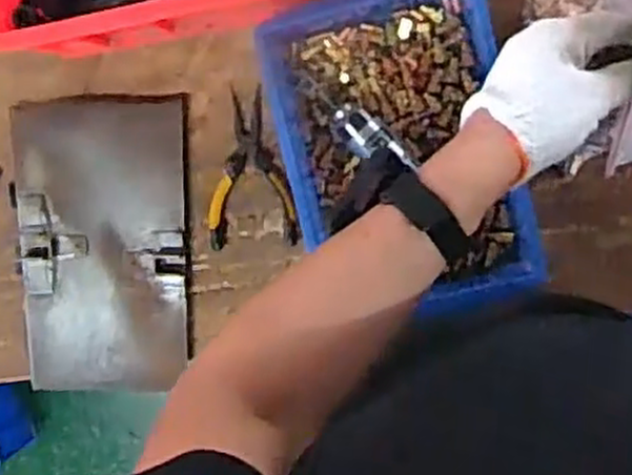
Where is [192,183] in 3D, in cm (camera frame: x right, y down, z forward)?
(-12.6, -5.5, 84.4)

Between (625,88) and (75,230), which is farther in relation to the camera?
(75,230)

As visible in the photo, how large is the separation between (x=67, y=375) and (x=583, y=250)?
21.64 inches

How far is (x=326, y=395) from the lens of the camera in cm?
51.6

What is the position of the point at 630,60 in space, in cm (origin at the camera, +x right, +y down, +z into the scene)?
(21.4, -12.0, 56.2)

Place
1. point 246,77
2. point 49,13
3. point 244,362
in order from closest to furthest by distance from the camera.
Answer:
1. point 244,362
2. point 49,13
3. point 246,77

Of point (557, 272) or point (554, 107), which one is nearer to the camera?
point (554, 107)

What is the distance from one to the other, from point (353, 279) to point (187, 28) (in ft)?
1.38

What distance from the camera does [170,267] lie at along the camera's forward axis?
850 mm

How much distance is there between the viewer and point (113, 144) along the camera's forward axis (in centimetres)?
84.6

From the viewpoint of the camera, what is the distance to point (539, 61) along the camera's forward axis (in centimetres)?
53.7

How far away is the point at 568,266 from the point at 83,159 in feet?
1.65

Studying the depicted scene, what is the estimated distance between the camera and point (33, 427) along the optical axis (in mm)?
1659

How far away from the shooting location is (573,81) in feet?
1.76

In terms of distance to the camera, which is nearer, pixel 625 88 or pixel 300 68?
pixel 625 88

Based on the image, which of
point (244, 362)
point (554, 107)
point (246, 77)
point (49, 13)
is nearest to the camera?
point (244, 362)

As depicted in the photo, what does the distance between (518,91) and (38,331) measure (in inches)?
22.67

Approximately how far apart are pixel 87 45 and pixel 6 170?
6.36 inches

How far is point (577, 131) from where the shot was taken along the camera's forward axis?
1.776 feet

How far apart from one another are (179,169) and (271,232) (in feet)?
0.38

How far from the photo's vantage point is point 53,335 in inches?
34.30

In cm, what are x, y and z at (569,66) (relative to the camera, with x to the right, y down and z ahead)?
(16.5, -11.1, 53.8)

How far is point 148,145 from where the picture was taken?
84.0cm
